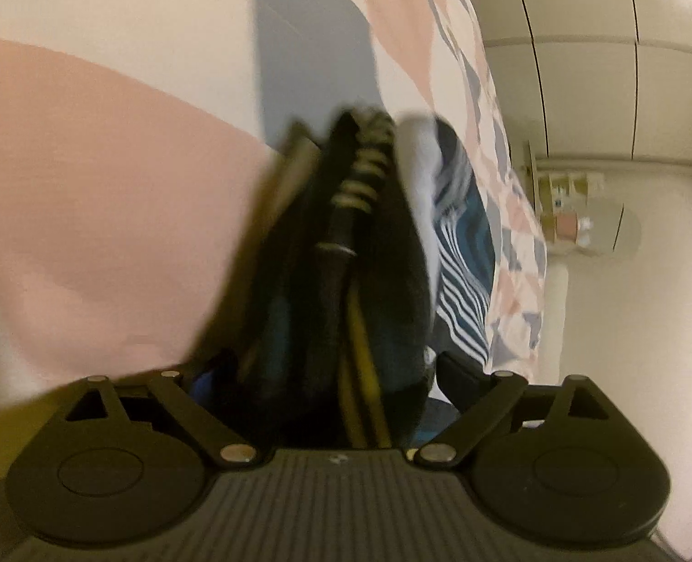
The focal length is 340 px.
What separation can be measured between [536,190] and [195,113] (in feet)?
5.78

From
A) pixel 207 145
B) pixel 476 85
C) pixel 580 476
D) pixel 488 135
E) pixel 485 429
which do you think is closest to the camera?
pixel 580 476

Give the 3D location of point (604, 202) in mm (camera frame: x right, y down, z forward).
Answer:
(1464, -436, 1469)

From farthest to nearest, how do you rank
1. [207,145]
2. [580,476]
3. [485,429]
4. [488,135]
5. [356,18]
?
1. [488,135]
2. [356,18]
3. [207,145]
4. [485,429]
5. [580,476]

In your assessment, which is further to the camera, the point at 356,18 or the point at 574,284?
the point at 574,284

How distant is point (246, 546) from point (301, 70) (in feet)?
0.48

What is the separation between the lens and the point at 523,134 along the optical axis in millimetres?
1613

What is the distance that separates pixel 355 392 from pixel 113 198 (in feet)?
0.28

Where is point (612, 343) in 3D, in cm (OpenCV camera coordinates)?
(124.8, 29.6, 120.4)

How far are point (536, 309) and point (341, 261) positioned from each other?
97.5 cm

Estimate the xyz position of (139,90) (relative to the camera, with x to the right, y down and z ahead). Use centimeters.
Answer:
(-5.3, -4.9, 6.5)

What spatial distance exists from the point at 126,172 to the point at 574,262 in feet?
6.04

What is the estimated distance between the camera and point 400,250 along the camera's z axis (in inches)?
4.12

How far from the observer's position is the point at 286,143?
11.7cm

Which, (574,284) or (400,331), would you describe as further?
(574,284)

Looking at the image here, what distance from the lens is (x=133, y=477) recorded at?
0.05 m

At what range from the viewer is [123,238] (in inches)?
2.85

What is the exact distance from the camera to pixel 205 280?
0.10m

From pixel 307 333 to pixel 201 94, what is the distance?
0.08 metres

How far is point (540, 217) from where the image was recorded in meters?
1.56

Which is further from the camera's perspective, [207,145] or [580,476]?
[207,145]

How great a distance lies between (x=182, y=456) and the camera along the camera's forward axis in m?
0.06

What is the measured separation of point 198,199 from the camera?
90 millimetres
